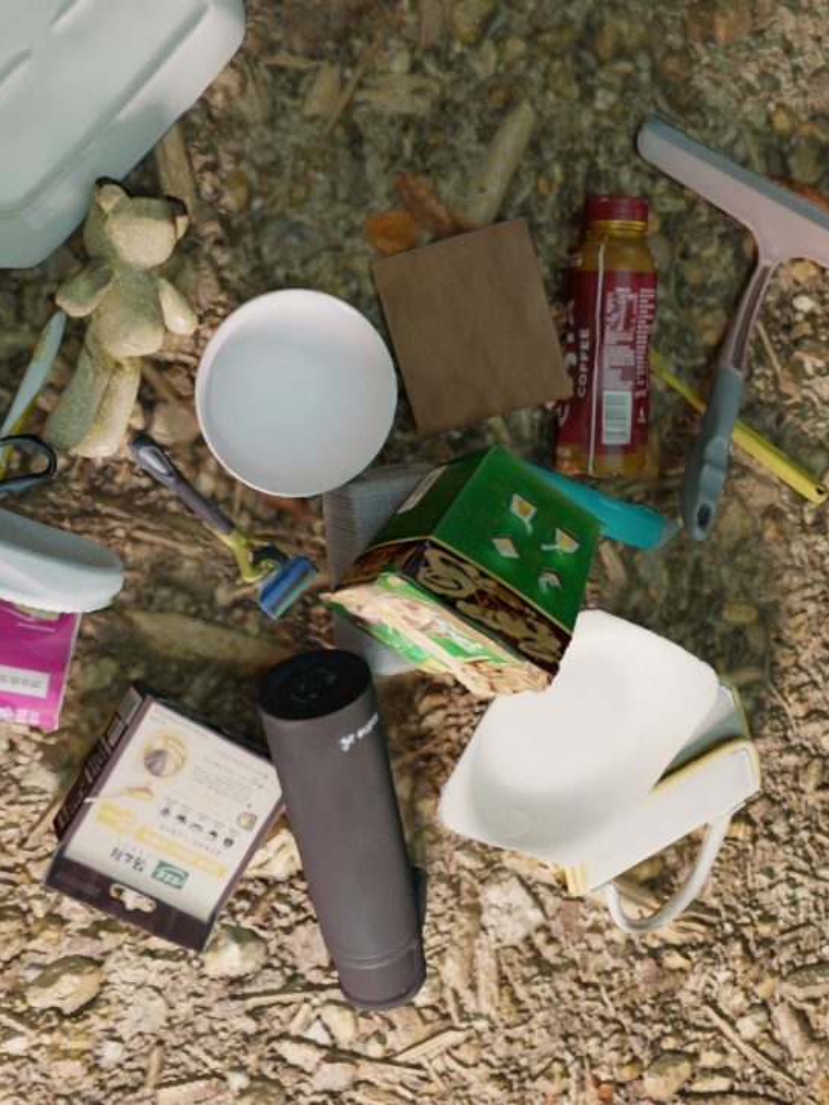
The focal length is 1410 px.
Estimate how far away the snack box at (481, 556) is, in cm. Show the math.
Edge pixels: (374, 536), (560, 665)
Actual span parallel to the image plane ≈ 12.5 cm
Apparent span = √((560 - 374)² + (665 - 536)²) = 226 px
Depth = focal length × actual span / apparent span = 1410 × 12.5 / 226 = 78.0 cm
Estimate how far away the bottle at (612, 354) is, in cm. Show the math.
Edge pixels: (616, 196), (600, 478)
Actual span parallel to the image plane ≈ 18.0 cm
Apparent span = √((616 - 600)² + (478 - 196)²) = 282 px
Depth = focal length × actual span / apparent span = 1410 × 18.0 / 282 = 90.0 cm
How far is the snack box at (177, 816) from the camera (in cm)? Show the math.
Edge pixels: (217, 726), (108, 914)
Actual span parallel to the image plane ≈ 13.2 cm
Apparent span = √((217 - 108)² + (914 - 726)²) = 217 px
Depth = focal length × actual span / apparent span = 1410 × 13.2 / 217 = 85.8 cm
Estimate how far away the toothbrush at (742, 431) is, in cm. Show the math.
Edge pixels: (649, 360), (826, 501)
Actual span parallel to the image plane ≈ 15.4 cm
Apparent span = √((826 - 649)² + (501 - 360)²) = 226 px
Depth = focal length × actual span / apparent span = 1410 × 15.4 / 226 = 96.1 cm
